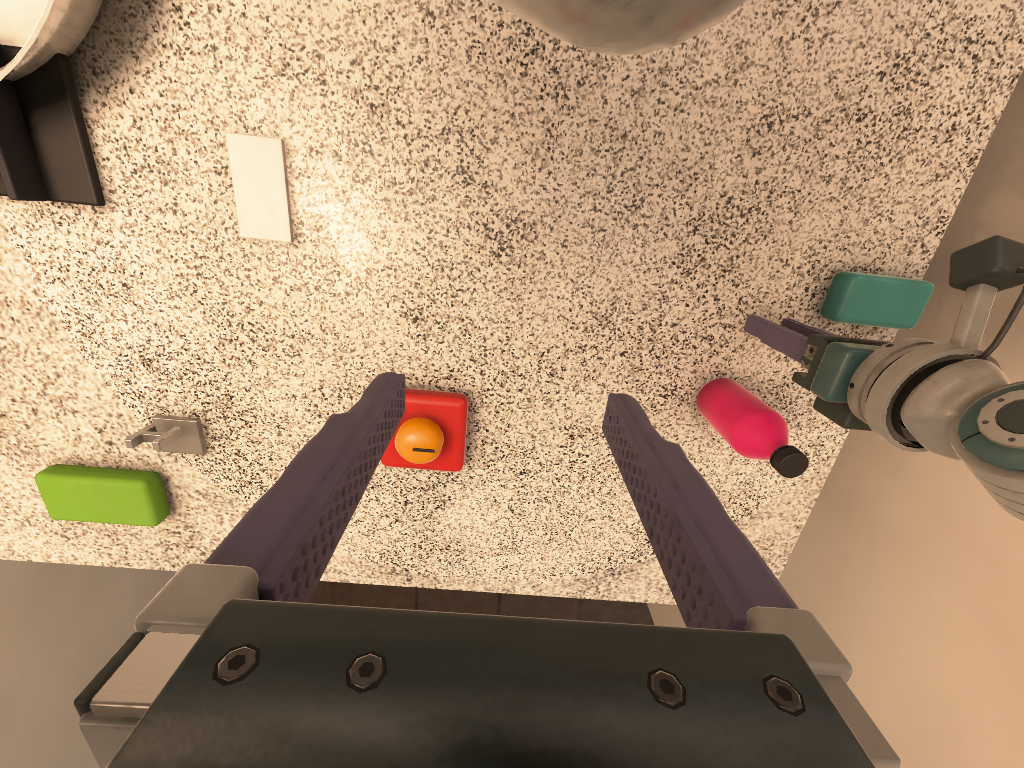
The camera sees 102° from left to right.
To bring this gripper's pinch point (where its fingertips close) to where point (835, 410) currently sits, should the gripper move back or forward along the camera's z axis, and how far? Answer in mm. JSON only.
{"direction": "forward", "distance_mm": 140}

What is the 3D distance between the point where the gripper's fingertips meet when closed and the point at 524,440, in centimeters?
34.3

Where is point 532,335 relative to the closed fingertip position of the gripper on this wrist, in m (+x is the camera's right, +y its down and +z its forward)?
(0.025, -0.061, 0.285)

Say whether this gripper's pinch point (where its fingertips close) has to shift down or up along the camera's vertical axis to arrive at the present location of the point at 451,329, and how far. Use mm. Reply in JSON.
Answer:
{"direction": "up", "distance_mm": 67}

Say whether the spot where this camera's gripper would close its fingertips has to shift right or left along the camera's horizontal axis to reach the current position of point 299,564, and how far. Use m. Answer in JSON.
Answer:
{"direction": "left", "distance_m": 0.039}

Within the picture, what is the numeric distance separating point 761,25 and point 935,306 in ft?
1.439

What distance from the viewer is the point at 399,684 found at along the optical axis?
0.160 ft

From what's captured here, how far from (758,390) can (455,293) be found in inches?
14.36

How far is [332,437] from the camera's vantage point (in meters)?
0.114

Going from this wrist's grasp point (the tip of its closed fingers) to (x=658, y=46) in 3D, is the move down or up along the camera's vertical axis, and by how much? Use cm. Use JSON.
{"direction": "up", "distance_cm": 3.9}

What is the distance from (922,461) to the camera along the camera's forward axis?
0.536 m

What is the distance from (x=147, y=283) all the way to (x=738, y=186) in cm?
60.2

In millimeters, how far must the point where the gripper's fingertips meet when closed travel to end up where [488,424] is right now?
331

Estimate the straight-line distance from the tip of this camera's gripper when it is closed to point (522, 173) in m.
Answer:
0.305

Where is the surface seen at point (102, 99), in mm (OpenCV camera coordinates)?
(-362, -252, 366)

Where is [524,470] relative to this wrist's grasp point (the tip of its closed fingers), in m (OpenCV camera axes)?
(0.018, 0.102, 0.354)

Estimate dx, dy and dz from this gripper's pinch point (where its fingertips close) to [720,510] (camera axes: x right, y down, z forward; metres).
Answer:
(0.054, 0.024, -0.066)

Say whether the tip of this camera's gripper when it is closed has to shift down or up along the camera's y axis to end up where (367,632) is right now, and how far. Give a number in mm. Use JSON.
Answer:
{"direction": "down", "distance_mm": 25}

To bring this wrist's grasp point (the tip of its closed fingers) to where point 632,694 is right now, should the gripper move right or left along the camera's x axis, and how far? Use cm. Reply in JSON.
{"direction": "right", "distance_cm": 1.7}

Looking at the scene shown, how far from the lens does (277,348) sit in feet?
1.498
